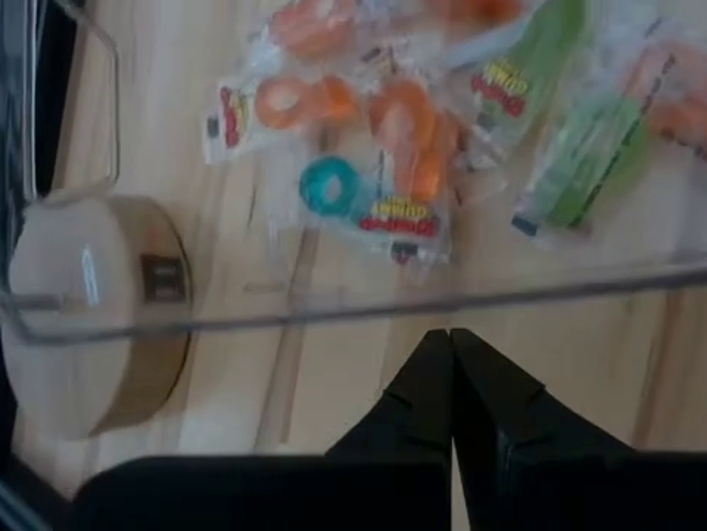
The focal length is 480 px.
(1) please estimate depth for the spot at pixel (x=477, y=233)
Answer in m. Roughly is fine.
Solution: About 0.17 m from the camera.
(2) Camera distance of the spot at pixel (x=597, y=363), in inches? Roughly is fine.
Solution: Roughly 6 in from the viewpoint.
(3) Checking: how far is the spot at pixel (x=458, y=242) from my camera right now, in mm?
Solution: I'd say 178 mm.
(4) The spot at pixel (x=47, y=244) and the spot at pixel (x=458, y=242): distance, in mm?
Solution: It comes to 240 mm.
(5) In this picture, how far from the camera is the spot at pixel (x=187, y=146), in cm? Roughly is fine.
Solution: That's 28 cm.
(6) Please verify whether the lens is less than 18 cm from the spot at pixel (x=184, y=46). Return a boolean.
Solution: false
